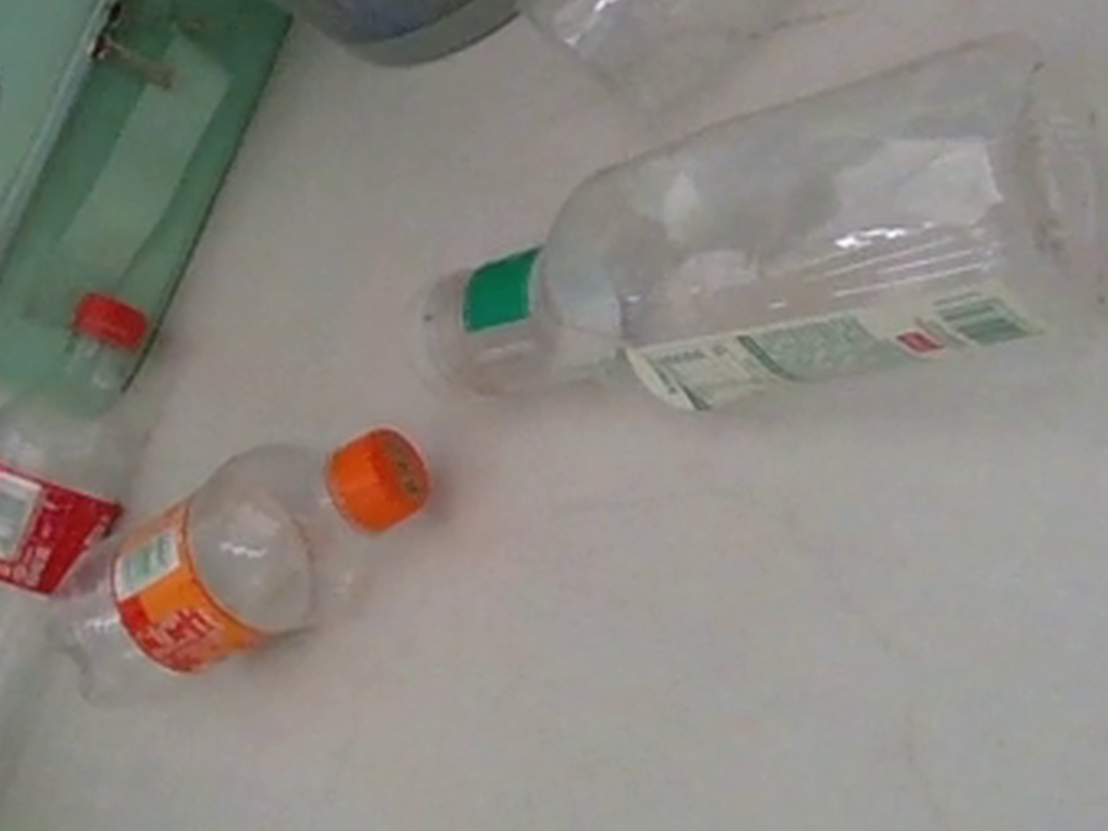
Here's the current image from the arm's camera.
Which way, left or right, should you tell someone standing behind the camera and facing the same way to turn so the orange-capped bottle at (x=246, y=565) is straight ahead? Left.
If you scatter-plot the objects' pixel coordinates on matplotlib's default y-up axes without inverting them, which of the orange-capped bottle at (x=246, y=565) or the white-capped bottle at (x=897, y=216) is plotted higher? The orange-capped bottle.
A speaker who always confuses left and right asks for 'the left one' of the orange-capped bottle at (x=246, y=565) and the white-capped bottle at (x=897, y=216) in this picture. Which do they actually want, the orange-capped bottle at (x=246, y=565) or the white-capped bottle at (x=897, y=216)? The white-capped bottle.
